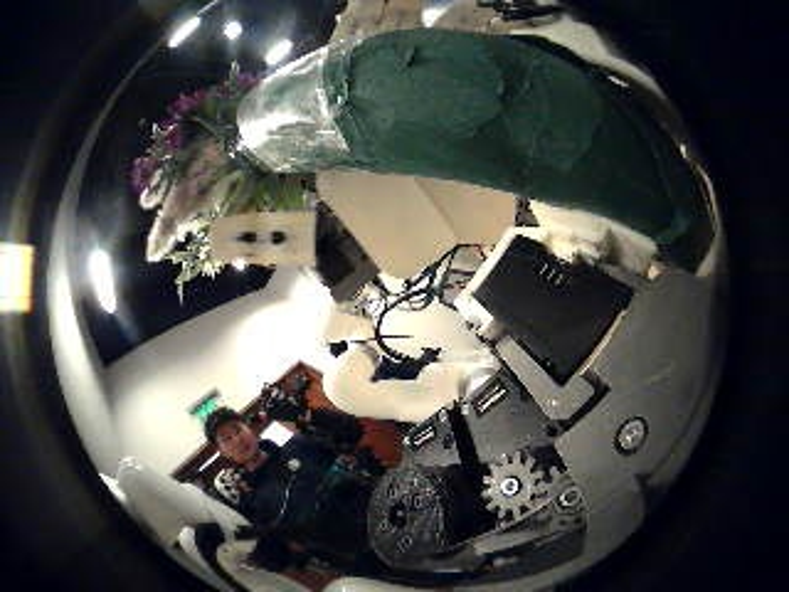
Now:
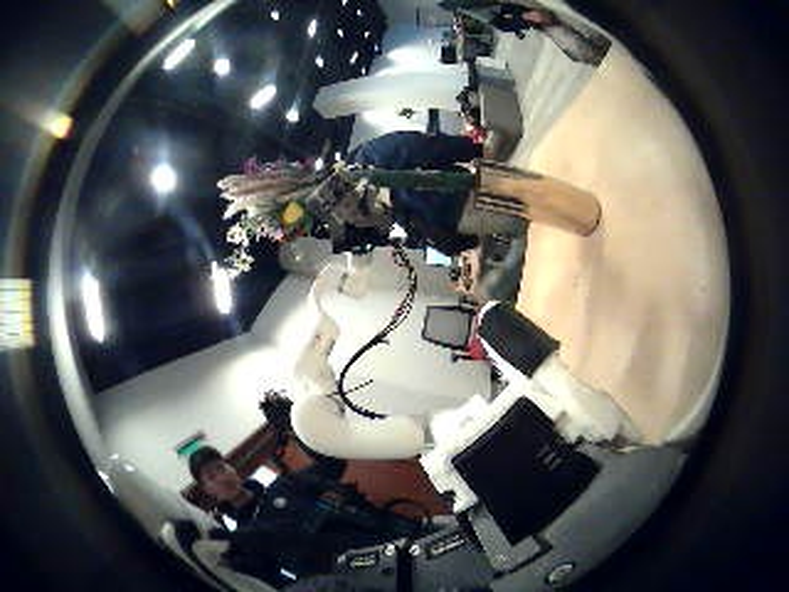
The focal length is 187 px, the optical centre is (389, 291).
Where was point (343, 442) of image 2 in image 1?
[379, 411]
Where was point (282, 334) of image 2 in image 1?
[298, 290]
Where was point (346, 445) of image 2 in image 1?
[381, 414]
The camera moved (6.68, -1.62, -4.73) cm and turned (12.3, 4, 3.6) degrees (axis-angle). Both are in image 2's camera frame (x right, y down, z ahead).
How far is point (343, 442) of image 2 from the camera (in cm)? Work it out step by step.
Same point in image 1: (379, 411)
Lens distortion: too large to triangulate
Depth: about 29.5 cm
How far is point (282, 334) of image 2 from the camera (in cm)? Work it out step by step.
Same point in image 1: (298, 290)
Lens distortion: too large to triangulate
Depth: about 249.0 cm
